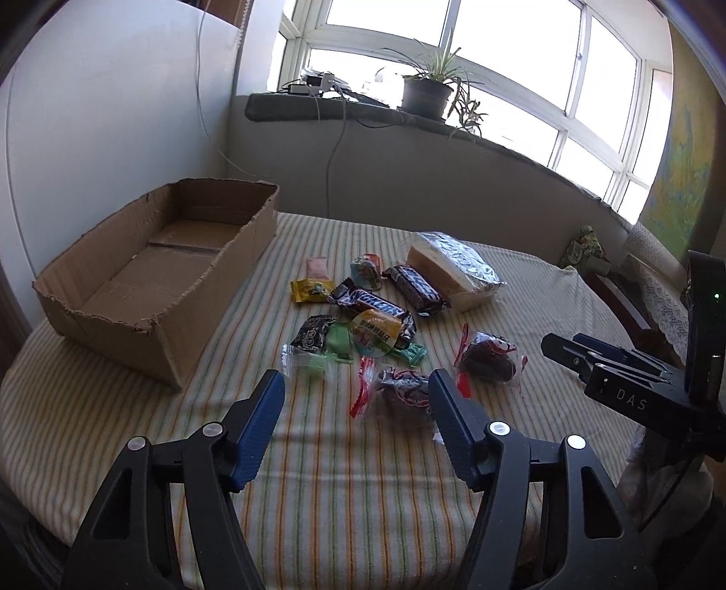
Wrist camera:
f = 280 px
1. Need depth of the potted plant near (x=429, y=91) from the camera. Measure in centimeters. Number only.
55.9
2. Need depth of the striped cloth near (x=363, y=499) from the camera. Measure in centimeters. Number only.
12.8
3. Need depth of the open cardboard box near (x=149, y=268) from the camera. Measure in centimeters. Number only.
23.8
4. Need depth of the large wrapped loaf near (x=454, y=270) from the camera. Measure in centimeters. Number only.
27.9
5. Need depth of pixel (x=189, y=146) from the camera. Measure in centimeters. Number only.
43.2
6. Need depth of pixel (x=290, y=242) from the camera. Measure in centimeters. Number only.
33.2
